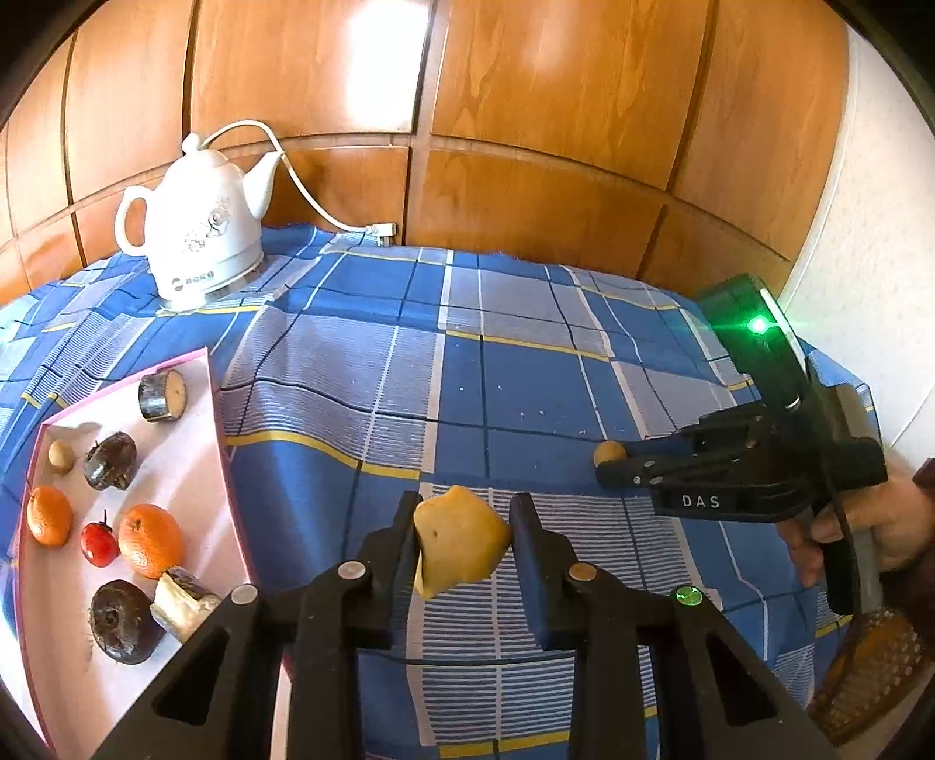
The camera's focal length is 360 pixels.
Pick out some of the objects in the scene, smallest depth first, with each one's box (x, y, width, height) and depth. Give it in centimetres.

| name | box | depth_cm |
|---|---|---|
| beige vegetable chunk | [414, 486, 97, 113] | 10.1 |
| white kettle | [115, 133, 168, 177] | 25.9 |

